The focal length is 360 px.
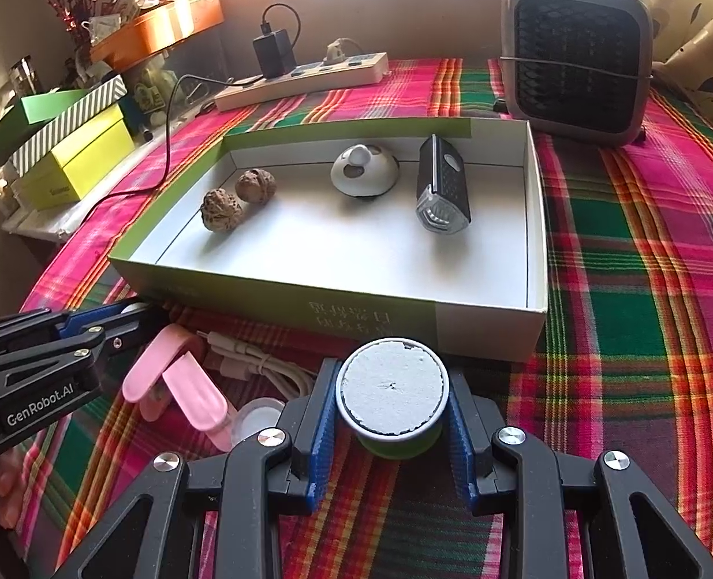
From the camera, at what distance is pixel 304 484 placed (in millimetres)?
70

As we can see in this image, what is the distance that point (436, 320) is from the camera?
120mm

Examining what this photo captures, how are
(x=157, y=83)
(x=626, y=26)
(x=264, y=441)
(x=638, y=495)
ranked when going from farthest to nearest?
(x=157, y=83)
(x=626, y=26)
(x=264, y=441)
(x=638, y=495)

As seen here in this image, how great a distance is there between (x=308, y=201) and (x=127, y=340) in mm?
142

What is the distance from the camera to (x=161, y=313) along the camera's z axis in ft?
0.558

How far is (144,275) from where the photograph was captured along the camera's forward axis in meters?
0.178

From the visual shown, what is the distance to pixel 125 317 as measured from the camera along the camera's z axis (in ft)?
0.495

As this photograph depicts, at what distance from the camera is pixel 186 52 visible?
1.592 feet

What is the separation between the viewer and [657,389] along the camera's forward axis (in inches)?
4.01

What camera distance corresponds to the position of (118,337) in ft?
0.459

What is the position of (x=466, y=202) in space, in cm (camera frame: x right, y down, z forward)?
(5.6, -4.5, 17.5)

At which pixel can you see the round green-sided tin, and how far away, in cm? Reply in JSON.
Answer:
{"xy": [392, 396], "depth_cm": 9.9}

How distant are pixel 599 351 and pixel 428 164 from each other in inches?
4.99

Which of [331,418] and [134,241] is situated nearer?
[331,418]

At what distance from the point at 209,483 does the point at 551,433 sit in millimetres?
112

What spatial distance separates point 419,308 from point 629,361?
0.311 feet

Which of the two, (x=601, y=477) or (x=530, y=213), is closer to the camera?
(x=601, y=477)

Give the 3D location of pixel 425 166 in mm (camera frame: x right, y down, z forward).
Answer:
(37, -67, 183)

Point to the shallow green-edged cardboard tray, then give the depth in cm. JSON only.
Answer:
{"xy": [284, 294], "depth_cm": 13.9}
